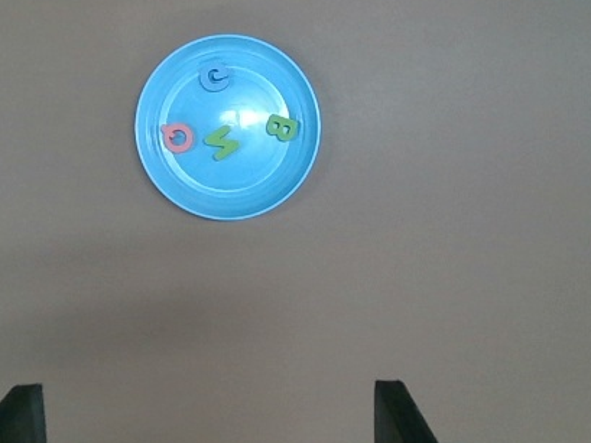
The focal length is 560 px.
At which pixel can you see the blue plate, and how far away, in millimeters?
[257, 178], 616 millimeters

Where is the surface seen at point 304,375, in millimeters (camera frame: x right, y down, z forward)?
(8, 174, 645)

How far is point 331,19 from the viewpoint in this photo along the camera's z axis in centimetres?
61.3

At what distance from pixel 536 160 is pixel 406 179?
0.487ft

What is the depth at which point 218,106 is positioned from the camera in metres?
0.606

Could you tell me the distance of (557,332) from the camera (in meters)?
0.669

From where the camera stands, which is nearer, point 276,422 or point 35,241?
point 35,241

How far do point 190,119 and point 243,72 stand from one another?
78 mm

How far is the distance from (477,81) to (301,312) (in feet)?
1.067

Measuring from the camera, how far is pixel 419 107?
0.631 meters

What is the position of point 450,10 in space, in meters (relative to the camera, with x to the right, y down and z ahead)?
(0.171, -0.235, 0.624)

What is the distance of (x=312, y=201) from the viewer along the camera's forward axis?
0.630m

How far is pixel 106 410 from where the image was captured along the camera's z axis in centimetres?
62.7

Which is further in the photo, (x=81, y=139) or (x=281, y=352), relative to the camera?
(x=281, y=352)

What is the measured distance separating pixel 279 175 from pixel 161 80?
165mm

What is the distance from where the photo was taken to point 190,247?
621mm

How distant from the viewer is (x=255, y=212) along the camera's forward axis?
0.605 meters
